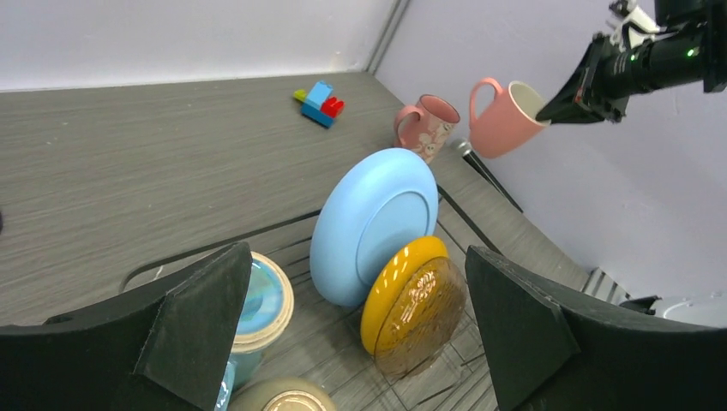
What's the camera depth reading for pixel (531,252)?
1) 71.9 cm 2) 35.4 cm 3) 17.5 cm 4) 8.6 cm
1
Depth to pixel (580,40), please.
1) 36.7 cm 2) 68.2 cm
2
In this picture, how far from the camera is pixel (87,260)?
1) 5.5 cm 2) 10.4 cm 3) 19.8 cm 4) 37.6 cm
4
How far is pixel (195,159) from me, looking through this camera?
1) 29.4 cm 2) 52.6 cm 3) 9.2 cm 4) 16.5 cm
2
Order pixel (616,274) and pixel (9,149) by distance to the camera: which is closest?
1) pixel (616,274) 2) pixel (9,149)
2
What distance is pixel (397,362) from the camera at?
1) 281.8 cm 2) 74.2 cm 3) 144.5 cm 4) 38.0 cm
4
